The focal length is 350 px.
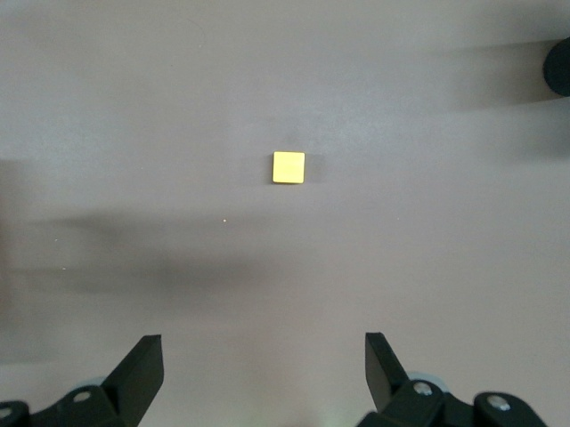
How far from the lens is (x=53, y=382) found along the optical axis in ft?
2.194

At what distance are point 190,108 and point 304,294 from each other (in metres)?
0.387

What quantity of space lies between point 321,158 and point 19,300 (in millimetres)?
625

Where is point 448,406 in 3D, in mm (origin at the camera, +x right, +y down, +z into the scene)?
(48, 57, 102)

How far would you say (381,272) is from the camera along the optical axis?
63.0 cm

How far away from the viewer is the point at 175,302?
643mm

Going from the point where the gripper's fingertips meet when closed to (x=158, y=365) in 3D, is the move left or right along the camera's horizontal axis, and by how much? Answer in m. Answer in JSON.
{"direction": "left", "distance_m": 0.046}

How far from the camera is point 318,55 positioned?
0.578 meters

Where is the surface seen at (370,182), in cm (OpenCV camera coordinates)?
(14.6, -5.7, 60.8)

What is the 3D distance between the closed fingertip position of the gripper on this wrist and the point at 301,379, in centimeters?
56.4

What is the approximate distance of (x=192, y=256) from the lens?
63.0 cm

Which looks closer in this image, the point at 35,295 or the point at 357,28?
the point at 357,28

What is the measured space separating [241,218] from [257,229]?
35mm

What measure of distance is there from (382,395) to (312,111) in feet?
1.714

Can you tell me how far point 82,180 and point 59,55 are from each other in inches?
8.38

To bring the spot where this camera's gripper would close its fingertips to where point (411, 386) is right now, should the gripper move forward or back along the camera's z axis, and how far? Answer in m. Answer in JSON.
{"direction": "back", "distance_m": 0.055}

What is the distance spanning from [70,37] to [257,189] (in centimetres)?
40.5

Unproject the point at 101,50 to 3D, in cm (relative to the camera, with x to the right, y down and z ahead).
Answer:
(-31.4, -28.0, 57.9)

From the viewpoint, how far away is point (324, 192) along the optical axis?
0.611m

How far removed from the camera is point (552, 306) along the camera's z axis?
0.636 metres

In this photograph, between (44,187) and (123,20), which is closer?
(123,20)

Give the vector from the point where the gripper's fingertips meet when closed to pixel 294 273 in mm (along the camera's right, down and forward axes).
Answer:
(24, 48, 469)

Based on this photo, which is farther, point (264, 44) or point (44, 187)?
point (44, 187)

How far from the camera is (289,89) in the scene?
0.586 m

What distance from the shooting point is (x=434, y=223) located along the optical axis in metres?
0.616
